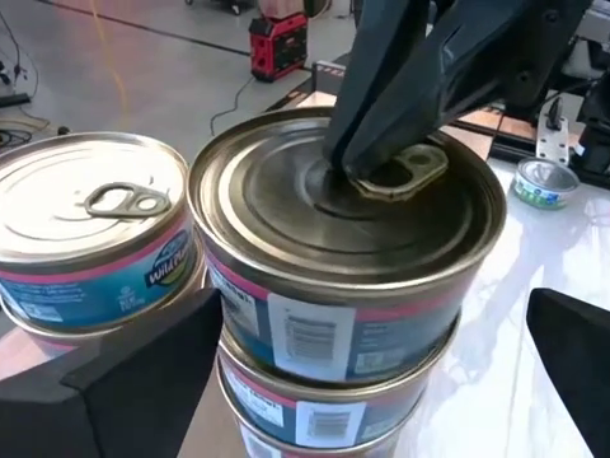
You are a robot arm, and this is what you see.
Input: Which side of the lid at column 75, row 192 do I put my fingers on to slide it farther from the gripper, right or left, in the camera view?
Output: right
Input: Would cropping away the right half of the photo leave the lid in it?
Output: yes
